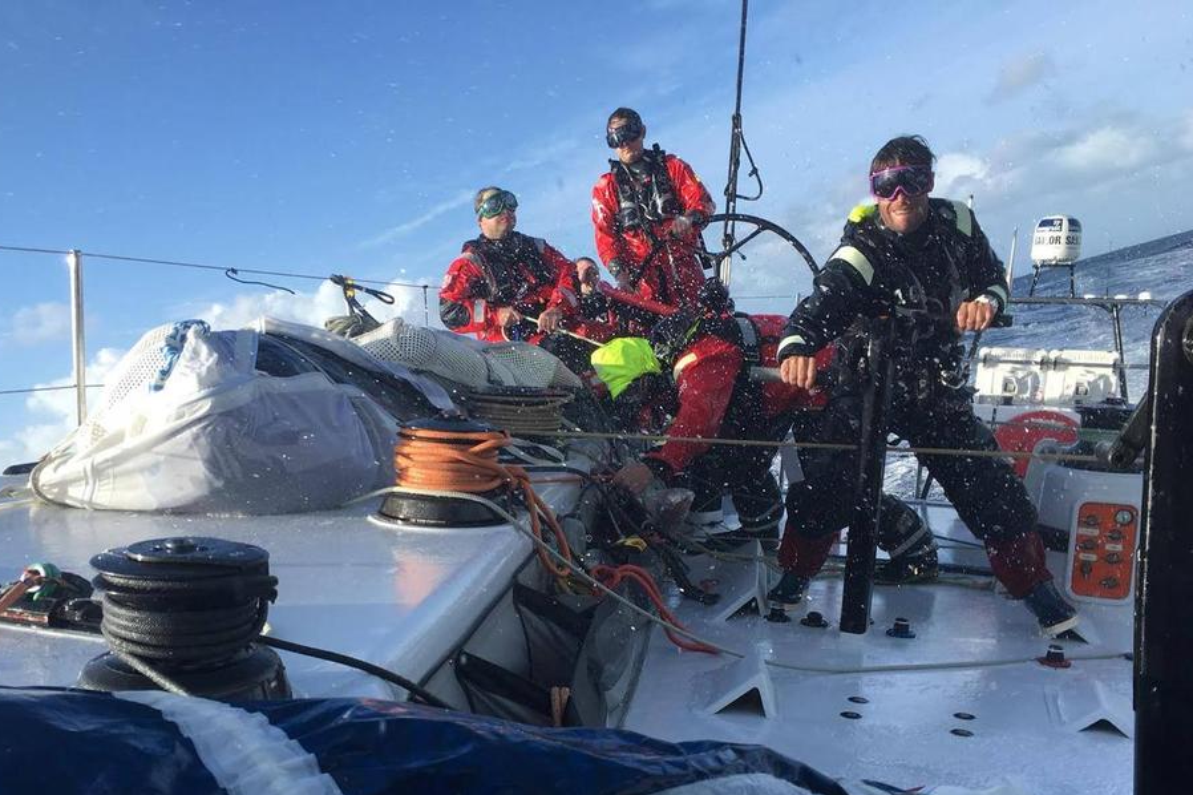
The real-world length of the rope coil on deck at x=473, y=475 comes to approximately 0.56 meters.
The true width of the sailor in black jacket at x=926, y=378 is 0.59 meters.
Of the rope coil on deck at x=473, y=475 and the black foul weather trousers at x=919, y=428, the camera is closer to the rope coil on deck.
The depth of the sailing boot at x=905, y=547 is 4.74 meters.
